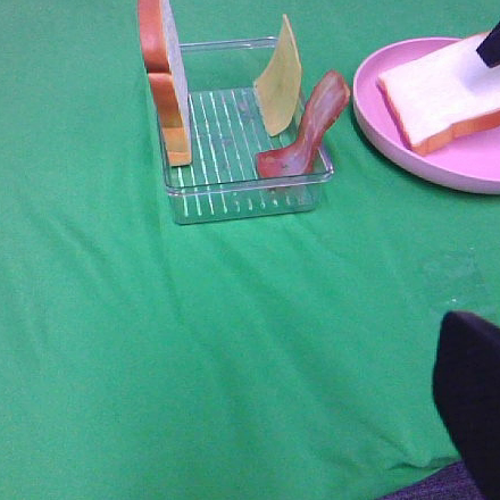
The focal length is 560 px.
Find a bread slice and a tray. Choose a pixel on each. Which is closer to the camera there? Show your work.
Bread slice: pixel (443, 96), depth: about 52.7 cm
Tray: pixel (214, 189), depth: about 44.0 cm
Compare the depths: 44.0 < 52.7
Closer: tray
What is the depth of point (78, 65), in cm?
60.4
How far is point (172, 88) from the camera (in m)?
0.443
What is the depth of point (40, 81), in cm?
58.4
